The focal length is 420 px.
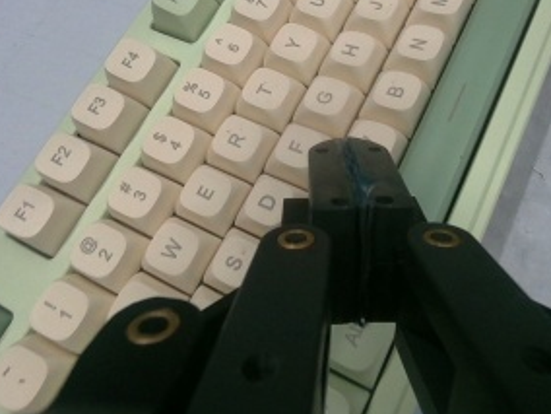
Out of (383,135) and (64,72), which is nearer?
(383,135)

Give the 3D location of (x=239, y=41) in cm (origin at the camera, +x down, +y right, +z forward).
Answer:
(-5.4, -1.1, 14.0)

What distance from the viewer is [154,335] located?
0.063 metres

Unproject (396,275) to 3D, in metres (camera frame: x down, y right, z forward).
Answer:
(0.014, 0.025, 0.084)

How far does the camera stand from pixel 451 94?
12.0cm

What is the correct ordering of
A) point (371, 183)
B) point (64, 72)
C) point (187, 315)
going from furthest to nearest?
point (64, 72) → point (371, 183) → point (187, 315)

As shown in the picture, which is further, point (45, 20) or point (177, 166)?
point (45, 20)

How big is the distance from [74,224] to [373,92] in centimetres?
10.1

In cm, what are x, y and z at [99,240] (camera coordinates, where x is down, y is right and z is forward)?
(0.9, -5.0, 12.6)

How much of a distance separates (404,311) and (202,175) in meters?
0.073

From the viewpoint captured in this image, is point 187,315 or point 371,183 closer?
point 187,315

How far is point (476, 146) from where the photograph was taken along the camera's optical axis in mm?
123

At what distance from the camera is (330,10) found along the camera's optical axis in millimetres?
139

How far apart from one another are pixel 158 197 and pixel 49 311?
0.042 metres

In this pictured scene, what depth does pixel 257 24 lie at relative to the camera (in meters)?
0.141

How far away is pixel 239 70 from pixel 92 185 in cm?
5.9

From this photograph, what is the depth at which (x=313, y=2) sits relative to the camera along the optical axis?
0.462 feet

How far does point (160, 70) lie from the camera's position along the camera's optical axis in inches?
5.70

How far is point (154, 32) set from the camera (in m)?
0.157

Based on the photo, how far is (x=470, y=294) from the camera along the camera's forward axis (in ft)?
0.200

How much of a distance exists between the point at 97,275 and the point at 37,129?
0.106 meters

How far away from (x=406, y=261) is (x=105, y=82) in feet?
0.391

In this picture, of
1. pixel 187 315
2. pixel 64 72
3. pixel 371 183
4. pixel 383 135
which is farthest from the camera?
pixel 64 72
